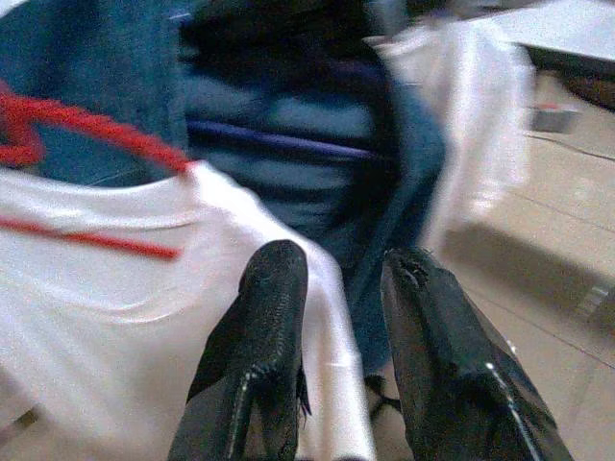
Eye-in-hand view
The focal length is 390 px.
depth of the spot at pixel (66, 237): 8 inches
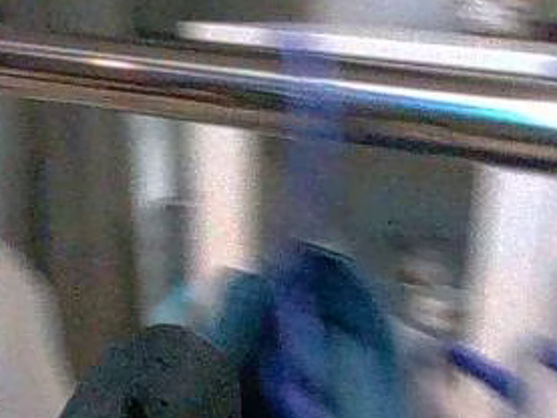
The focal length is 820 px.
depth of the spot at pixel (499, 258): 26 inches
